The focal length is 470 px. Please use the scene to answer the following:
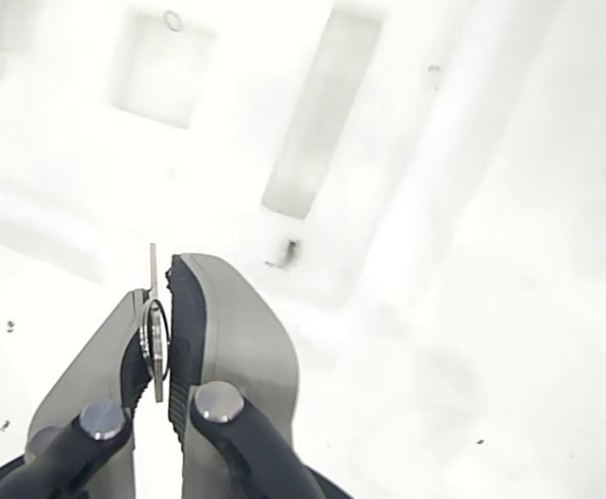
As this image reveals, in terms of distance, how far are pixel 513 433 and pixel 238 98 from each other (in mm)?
241

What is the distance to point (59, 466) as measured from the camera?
68 millimetres

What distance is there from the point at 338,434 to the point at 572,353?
13.4 centimetres

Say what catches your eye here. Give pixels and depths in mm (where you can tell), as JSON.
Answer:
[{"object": "thin metal key", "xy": [154, 254]}, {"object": "small ring", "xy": [173, 21]}, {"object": "foam tray", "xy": [447, 113], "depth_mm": 238}]

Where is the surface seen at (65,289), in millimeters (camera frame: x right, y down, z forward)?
(-155, 26, 286)

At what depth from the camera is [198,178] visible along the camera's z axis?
24.6 centimetres

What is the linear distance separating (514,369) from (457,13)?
0.185 metres

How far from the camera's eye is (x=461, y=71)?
0.235 m

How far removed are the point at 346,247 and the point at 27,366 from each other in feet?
0.766

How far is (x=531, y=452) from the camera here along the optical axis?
11.51 inches

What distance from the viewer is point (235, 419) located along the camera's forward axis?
0.082 meters

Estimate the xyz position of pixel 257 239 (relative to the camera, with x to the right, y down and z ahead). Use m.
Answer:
(-0.024, -0.005, 0.250)

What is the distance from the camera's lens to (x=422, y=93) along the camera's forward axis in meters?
0.237

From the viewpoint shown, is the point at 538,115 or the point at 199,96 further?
the point at 538,115

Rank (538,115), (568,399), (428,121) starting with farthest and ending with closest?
(568,399) > (538,115) > (428,121)

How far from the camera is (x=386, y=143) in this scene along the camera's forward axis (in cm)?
24.1

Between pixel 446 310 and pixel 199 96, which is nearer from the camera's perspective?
pixel 199 96

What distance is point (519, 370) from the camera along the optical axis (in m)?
0.285
